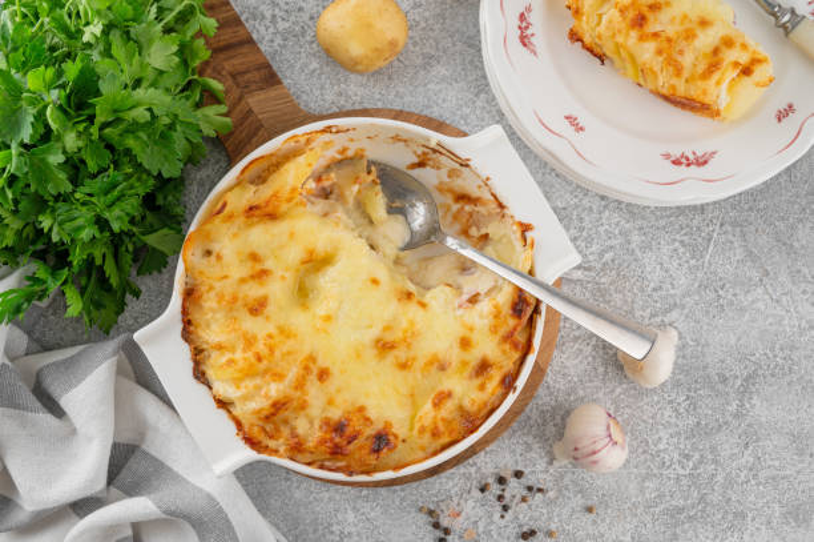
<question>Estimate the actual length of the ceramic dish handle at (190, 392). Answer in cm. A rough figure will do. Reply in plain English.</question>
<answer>Physically, the ceramic dish handle at (190, 392) is about 11 cm in length.</answer>
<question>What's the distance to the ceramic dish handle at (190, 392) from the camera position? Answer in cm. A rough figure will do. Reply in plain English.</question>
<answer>The z-distance from the camera to the ceramic dish handle at (190, 392) is 75 cm.</answer>
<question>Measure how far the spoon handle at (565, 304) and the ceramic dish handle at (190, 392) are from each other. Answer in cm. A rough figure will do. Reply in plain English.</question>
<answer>A straight line from the spoon handle at (565, 304) to the ceramic dish handle at (190, 392) would be 26 cm long.</answer>
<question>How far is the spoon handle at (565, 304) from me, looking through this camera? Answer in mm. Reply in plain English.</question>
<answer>The spoon handle at (565, 304) appears at a camera distance of 751 mm.</answer>
